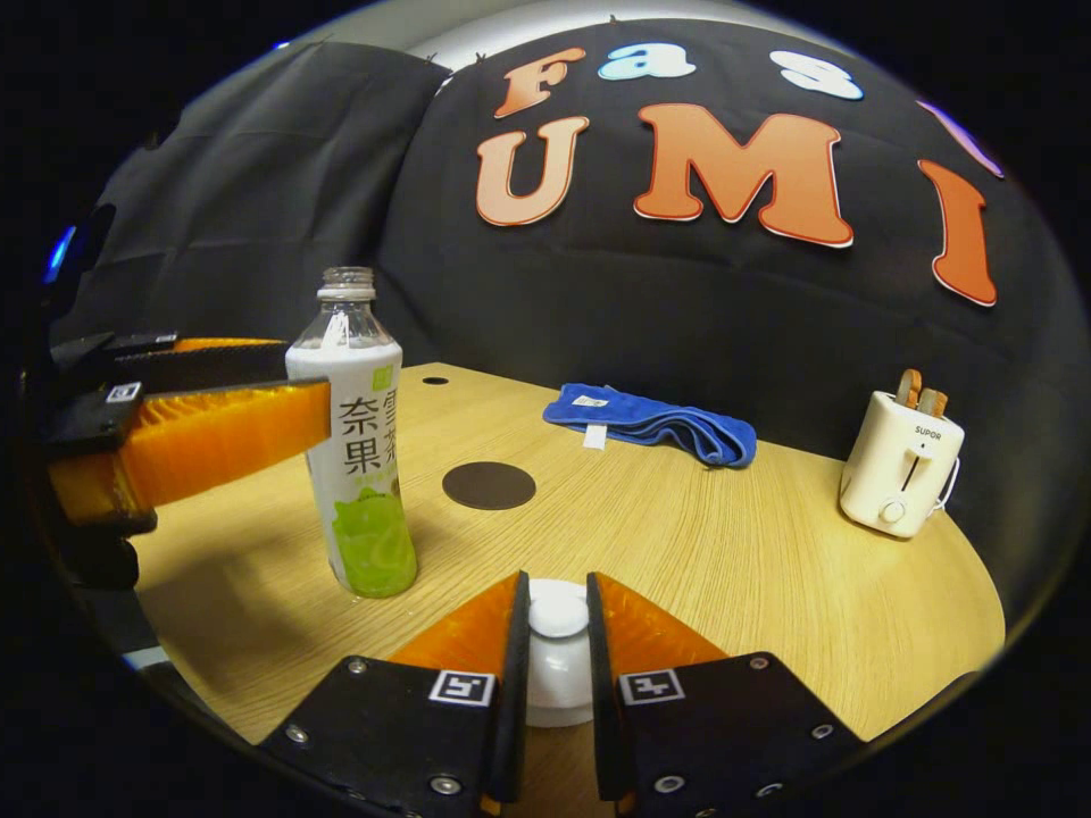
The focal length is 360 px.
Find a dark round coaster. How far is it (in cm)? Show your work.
Location: (491, 486)
Endpoints: (442, 485), (534, 485)
Apparent size = 534 - 442 = 92 px
True size ≈ 9.2 cm
Depth = focal length · true size / apparent size = 360 · 9.2 / 92 = 36.0 cm
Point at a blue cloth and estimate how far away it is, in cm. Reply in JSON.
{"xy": [643, 422], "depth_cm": 50.6}
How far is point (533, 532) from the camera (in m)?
0.283
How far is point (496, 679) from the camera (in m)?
0.069
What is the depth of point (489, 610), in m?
0.115
